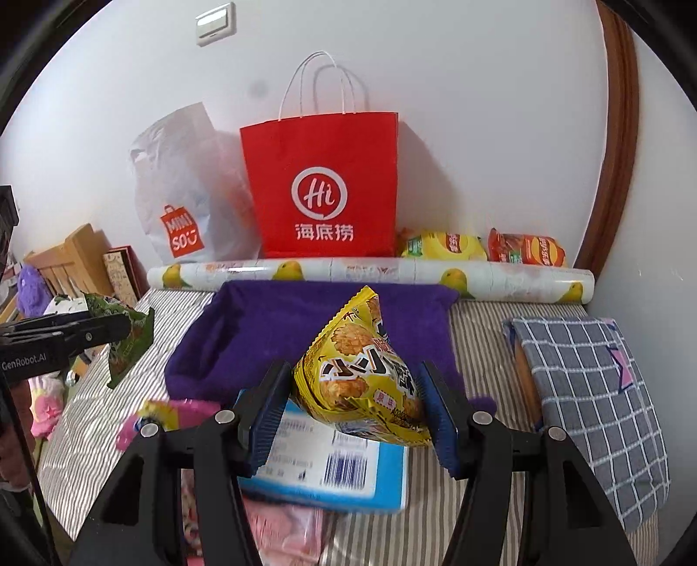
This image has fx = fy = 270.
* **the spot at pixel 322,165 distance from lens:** 14 in
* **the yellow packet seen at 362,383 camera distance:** 3 in
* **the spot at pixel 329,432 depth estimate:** 8 in
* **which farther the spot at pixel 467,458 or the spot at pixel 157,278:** The spot at pixel 157,278
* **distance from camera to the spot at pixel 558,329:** 12 in
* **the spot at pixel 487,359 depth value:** 12 in
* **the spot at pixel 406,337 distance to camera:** 14 in
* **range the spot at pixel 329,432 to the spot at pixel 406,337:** 7 in
